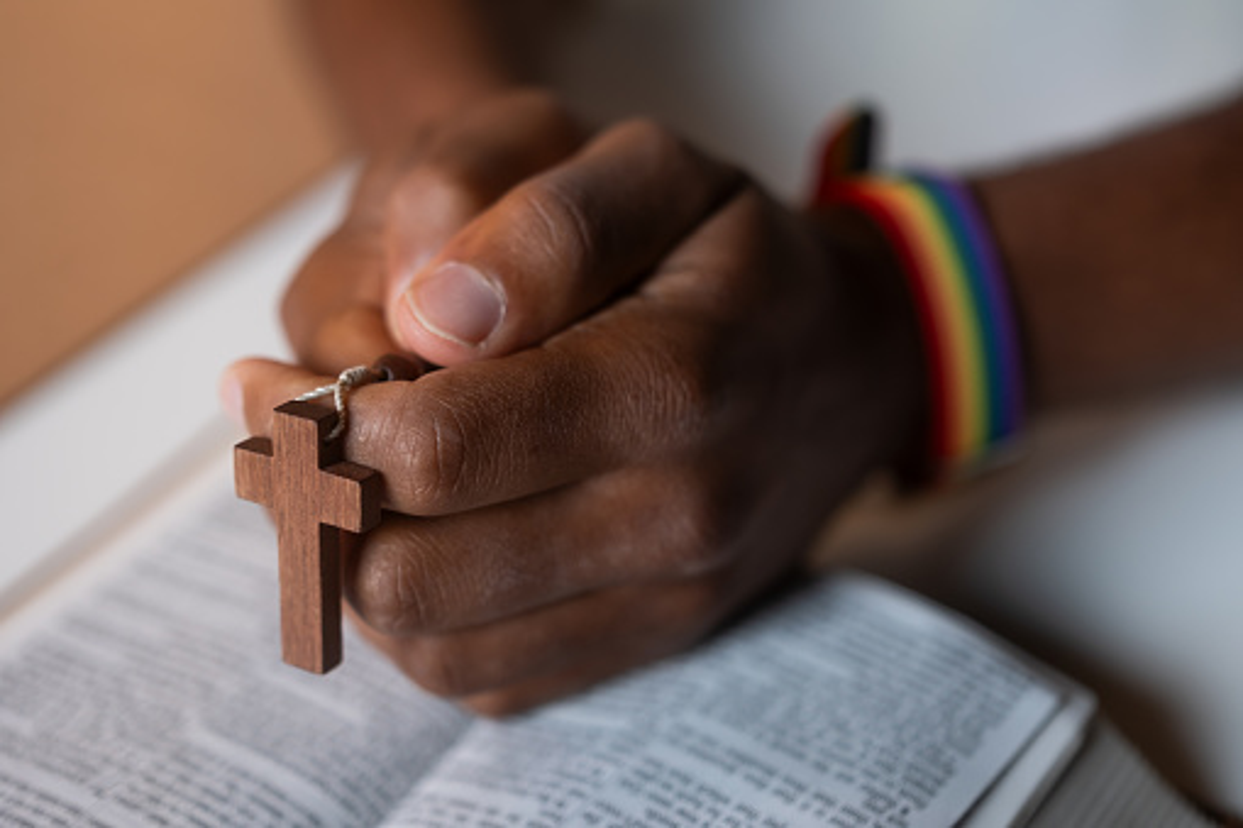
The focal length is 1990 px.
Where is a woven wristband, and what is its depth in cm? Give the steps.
Position in the image: (941, 299)
Opposite edges: (868, 113), (1004, 455)
Apparent size = √((1004 - 868)² + (455 - 113)²) = 368 px
Physical size ≈ 7.5 cm
Distance = focal length · physical size / apparent size = 1990 · 7.5 / 368 = 40.6 cm
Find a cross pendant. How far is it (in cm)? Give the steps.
Position in the image: (308, 523)
Opposite edges: (296, 401), (321, 672)
Apparent size = √((321 - 296)² + (672 - 401)²) = 272 px
Physical size ≈ 3.9 cm
Distance = focal length · physical size / apparent size = 1990 · 3.9 / 272 = 28.5 cm
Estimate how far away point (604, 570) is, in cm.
31.5
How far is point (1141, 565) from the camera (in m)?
0.380
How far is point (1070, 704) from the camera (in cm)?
32.4
